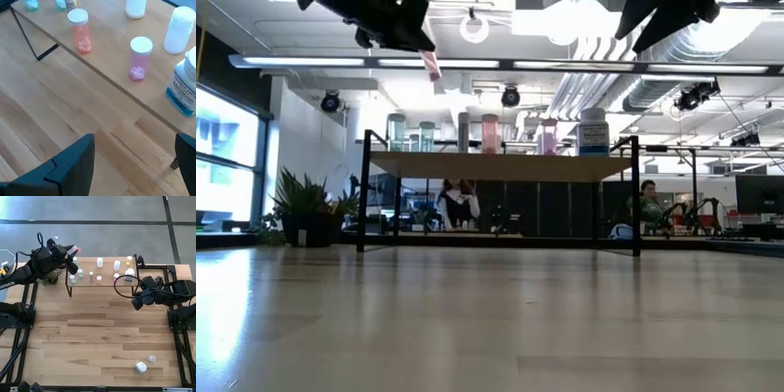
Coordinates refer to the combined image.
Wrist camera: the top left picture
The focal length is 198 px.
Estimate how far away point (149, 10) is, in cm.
35.6
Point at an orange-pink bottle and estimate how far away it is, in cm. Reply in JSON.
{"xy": [78, 29], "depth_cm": 26.4}
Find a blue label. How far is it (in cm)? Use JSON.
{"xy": [187, 97], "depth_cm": 22.4}
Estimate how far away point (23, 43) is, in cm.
51.1
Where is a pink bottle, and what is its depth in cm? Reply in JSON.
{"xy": [139, 57], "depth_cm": 23.5}
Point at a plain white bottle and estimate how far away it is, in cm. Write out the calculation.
Position in the image: (179, 29)
Edge pixels: (168, 26), (191, 34)
Size in pixels = √((191 - 168)² + (34 - 26)²) = 24 px
Real size ≈ 3.3 cm
Distance from the camera = focal length · real size / size in pixels = 198 · 3.3 / 24 = 27.2 cm
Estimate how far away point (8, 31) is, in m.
0.529
